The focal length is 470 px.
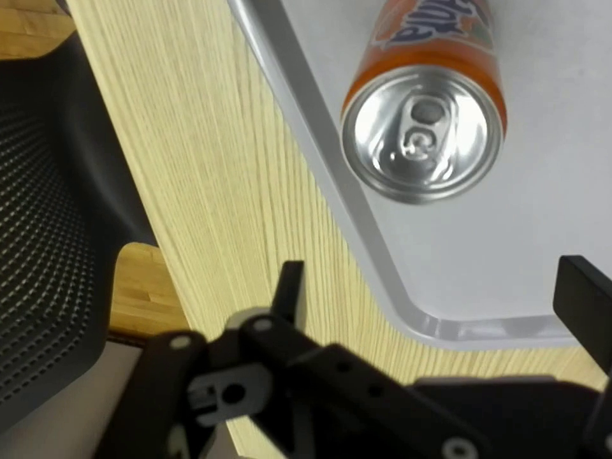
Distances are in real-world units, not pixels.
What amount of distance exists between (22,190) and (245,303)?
0.36 metres

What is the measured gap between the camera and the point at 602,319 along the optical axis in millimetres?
123

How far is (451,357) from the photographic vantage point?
40.6 centimetres

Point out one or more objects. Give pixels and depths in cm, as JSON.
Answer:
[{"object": "can", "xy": [422, 133], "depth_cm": 15.1}]

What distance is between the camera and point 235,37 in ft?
0.85

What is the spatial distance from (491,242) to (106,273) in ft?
2.08

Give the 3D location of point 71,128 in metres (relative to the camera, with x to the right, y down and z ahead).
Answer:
(-0.320, -0.139, 0.665)

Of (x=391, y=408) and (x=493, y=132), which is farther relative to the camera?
(x=493, y=132)

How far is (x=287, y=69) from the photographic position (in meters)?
0.25

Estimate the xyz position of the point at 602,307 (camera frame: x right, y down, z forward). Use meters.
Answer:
(0.082, 0.022, 0.123)

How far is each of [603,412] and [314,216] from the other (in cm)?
26.8

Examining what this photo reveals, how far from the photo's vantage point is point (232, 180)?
0.33 m

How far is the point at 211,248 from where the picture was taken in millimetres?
386

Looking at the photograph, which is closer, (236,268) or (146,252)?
(236,268)

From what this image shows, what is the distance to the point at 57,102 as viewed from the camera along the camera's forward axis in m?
0.62

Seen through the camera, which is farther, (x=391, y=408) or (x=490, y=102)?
(x=490, y=102)

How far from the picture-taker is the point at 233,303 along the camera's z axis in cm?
43.1

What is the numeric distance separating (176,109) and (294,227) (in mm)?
113
